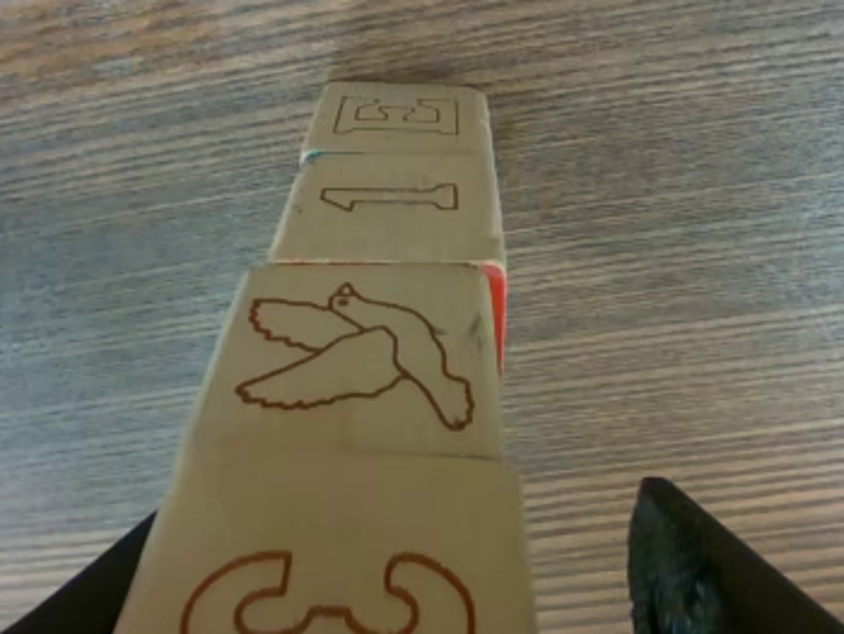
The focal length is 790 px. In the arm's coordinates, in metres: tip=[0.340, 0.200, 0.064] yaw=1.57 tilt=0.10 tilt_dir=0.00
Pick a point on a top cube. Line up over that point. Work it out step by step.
Top cube: at (358, 579)
Spot straight below the gripper: (435, 212)
Offset right in the picture ~ -0.006 m
Offset up in the picture ~ 0.025 m (measured in the arm's xy plane; from this camera angle, the point appears below the landing spot)
Picture right, in the arm's axes = (cos(yaw), sin(yaw)) = (cos(1.57), sin(1.57)) = (0.001, 1.000)
Picture up, in the arm's axes = (-sin(yaw), cos(yaw)) = (-1.000, 0.001)
Move = offset right * picture right + offset up * picture up = -0.006 * (0.001, 1.000) + 0.025 * (-1.000, 0.001) = (-0.025, -0.006) m
Goal = tip + move = (0.340, 0.200) + (-0.025, -0.006) = (0.315, 0.194) m
Length of the move = sqrt((-0.025)**2 + (-0.006)**2) = 0.026 m
Already lined up (within 0.02 m)? 0.026 >= 0.02, so no
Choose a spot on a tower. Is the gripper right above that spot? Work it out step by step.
Tower: at (372, 374)
Spot straight below the gripper: (435, 212)
Offset right in the picture ~ -0.006 m
Offset up in the picture ~ 0.026 m (measured in the arm's xy plane; from this camera angle, the point appears below the landing spot)
Picture right, in the arm's axes = (cos(yaw), sin(yaw)) = (cos(1.57), sin(1.57)) = (0.001, 1.000)
Picture up, in the arm's axes = (-sin(yaw), cos(yaw)) = (-1.000, 0.001)
Move = offset right * picture right + offset up * picture up = -0.006 * (0.001, 1.000) + 0.026 * (-1.000, 0.001) = (-0.026, -0.006) m
Goal = tip + move = (0.340, 0.200) + (-0.026, -0.006) = (0.314, 0.194) m
Length of the move = sqrt((-0.026)**2 + (-0.006)**2) = 0.027 m
Lined up (within 0.02 m)? 0.027 >= 0.02, so no
